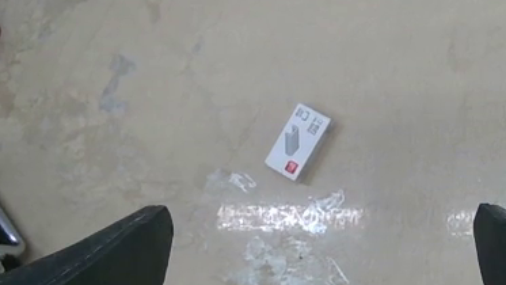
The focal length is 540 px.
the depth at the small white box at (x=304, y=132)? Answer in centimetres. 40cm
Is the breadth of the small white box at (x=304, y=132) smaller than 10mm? no
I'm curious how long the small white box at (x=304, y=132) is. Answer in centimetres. 5cm
